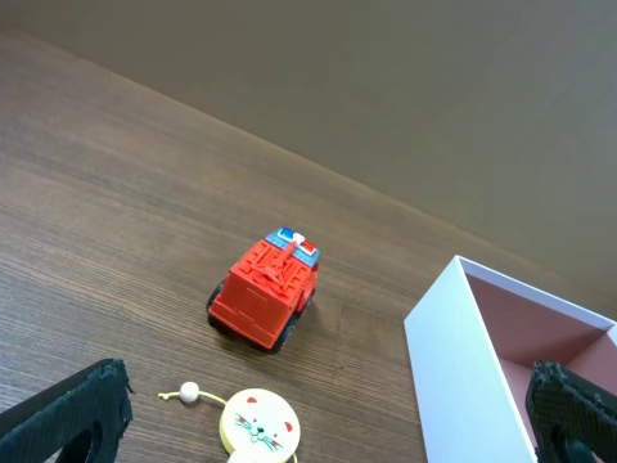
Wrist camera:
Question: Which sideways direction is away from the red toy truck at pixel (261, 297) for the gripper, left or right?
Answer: right

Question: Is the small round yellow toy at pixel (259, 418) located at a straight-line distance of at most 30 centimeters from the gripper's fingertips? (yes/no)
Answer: yes

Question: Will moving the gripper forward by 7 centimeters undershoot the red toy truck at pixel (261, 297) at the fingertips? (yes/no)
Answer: yes

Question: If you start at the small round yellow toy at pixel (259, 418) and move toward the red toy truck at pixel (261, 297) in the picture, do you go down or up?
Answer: up

